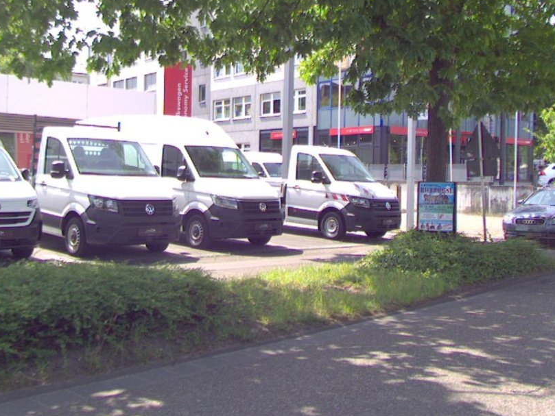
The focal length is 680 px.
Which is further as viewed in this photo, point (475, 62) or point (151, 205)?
point (475, 62)

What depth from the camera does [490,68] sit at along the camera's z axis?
49.9ft

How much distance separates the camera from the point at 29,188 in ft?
35.4

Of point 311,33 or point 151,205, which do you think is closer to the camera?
point 311,33

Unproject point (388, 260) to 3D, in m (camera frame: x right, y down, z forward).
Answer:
(1.77, 0.81, 11.53)

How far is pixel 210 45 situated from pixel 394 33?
11.6 feet

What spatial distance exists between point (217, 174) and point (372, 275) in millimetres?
4884

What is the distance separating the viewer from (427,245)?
11.6 meters

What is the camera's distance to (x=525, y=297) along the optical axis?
9773mm

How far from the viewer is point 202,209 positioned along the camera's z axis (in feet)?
45.1

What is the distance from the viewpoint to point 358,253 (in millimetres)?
14372

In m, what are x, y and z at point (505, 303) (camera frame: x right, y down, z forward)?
(2.84, 1.16, 9.19)

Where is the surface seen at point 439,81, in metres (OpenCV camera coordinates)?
(2.78, -2.13, 12.33)

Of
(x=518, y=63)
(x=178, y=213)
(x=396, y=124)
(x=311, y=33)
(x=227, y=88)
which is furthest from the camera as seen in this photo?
(x=227, y=88)

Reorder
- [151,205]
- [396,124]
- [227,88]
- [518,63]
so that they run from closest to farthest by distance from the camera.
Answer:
[151,205] < [518,63] < [396,124] < [227,88]

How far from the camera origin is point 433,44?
11.7m

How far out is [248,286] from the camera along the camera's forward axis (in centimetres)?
912

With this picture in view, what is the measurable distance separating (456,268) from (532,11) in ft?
28.8

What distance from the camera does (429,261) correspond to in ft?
36.4

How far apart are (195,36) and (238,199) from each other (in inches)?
182

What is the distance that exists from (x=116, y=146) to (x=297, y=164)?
577 centimetres

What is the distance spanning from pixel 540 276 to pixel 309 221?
6.96 meters
